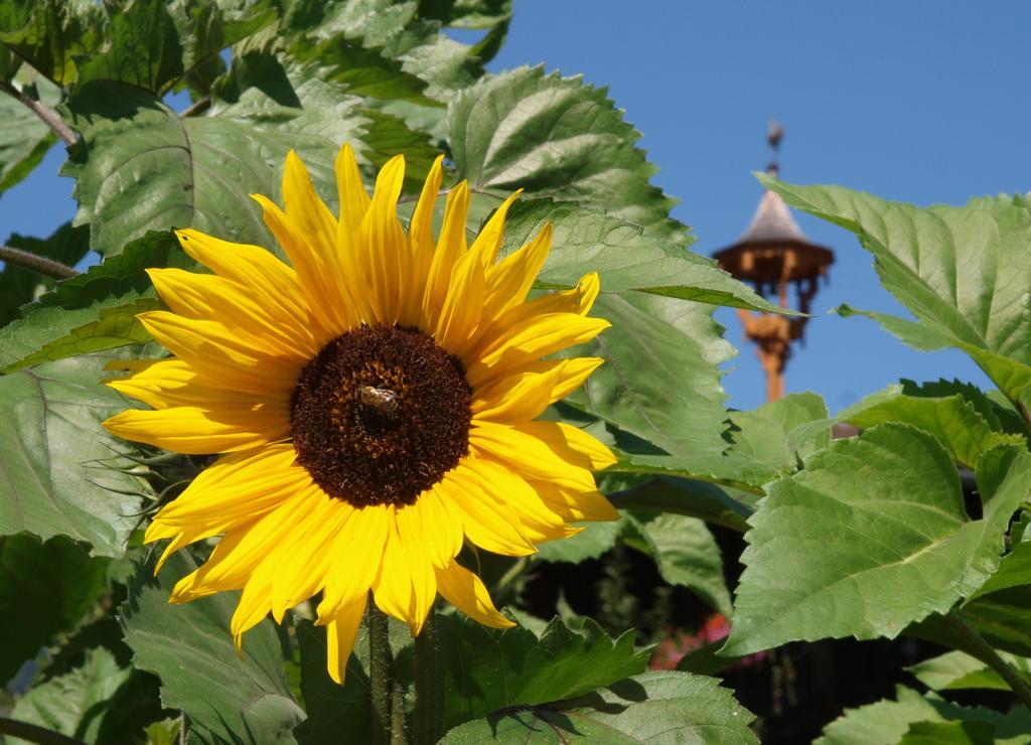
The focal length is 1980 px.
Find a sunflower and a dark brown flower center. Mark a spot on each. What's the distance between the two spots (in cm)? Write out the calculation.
Sunflower: at (363, 406), depth ≈ 80.1 cm
Dark brown flower center: at (380, 415), depth ≈ 79.9 cm
Offset in the image plane ≈ 0.7 cm
Depth offset = 80.1 - 79.9 = 0.2 cm
Distance = sqrt(offset in the image plane^2 + depth offset^2) = sqrt(0.7^2 + 0.2^2) = 0.7 cm
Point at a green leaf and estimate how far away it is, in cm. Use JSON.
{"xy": [205, 158], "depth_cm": 90.2}
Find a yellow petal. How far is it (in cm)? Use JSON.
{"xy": [203, 427], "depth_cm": 79.1}
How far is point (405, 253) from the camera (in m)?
0.79
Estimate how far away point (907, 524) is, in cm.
81.6
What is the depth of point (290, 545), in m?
0.78
